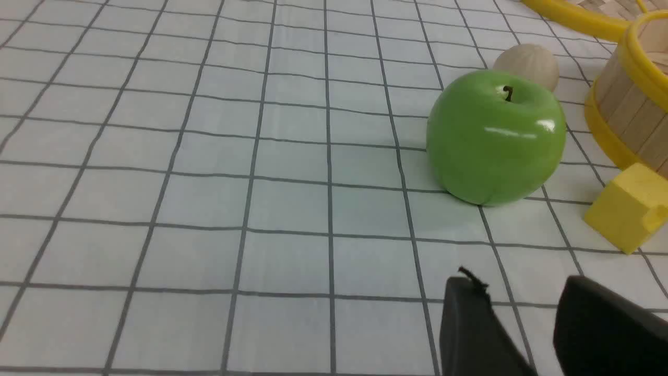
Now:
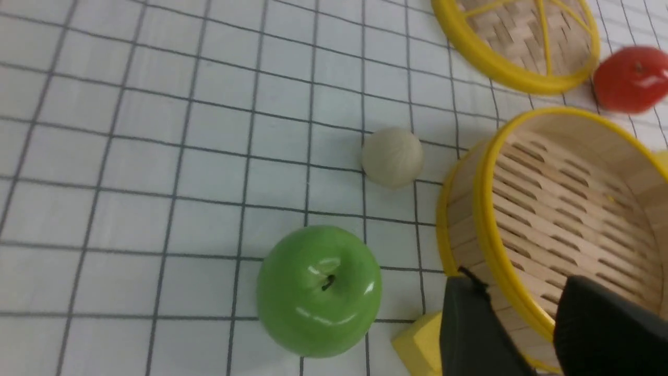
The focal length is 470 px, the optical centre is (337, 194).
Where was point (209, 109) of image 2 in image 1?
[342, 58]
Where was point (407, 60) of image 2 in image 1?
[509, 26]
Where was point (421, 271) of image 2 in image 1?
[592, 165]
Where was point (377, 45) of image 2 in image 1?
[477, 20]
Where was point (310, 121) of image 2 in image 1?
[434, 63]
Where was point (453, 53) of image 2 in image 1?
[550, 22]
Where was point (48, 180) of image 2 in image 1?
[220, 97]
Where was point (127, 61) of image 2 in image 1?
[271, 33]
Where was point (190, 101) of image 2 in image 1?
[325, 54]
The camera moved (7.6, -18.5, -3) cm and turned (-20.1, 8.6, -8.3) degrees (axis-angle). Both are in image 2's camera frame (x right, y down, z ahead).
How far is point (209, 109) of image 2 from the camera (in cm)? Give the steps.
Same point in image 1: (342, 58)
Lens distortion: small
Without the rotation = (342, 58) rotated by (20.1, -8.6, 8.3) degrees = (302, -155)
Shift in y = -155 - 109 = -264 px
Pixels from centre = -155 - 194 = -349 px
Depth = (focal length * move down - pixels from centre * move ahead) / shift = (470 * (-18.5) - (-349) * (-3)) / (-264) = (-8695 - 1047) / (-264) = -9742 / (-264) = 36.9 cm
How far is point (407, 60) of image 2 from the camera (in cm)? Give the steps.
Same point in image 1: (509, 26)
Lens distortion: small
Without the rotation = (509, 26) rotated by (20.1, -8.6, 8.3) degrees = (497, -152)
Shift in y = -152 - 60 = -212 px
Pixels from centre = -152 - 194 = -346 px
Depth = (focal length * move down - pixels from centre * move ahead) / shift = (470 * (-18.5) - (-346) * (-3)) / (-212) = (-8695 - 1038) / (-212) = -9733 / (-212) = 45.9 cm
